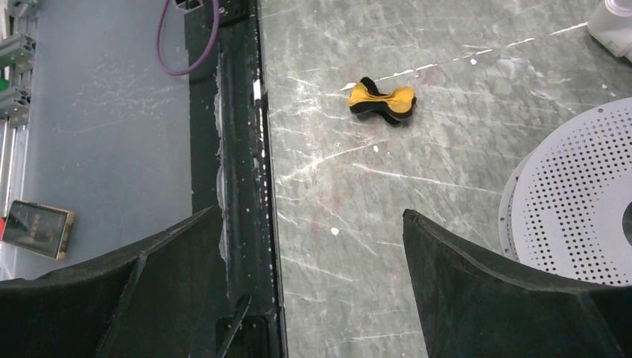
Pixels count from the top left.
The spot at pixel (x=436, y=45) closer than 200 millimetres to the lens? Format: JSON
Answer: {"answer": false}
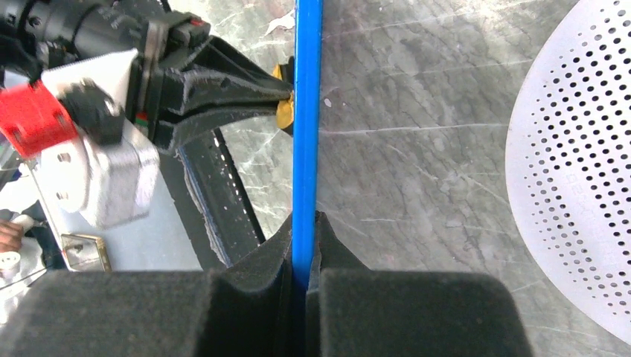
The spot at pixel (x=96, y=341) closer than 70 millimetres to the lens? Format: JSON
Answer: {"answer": true}
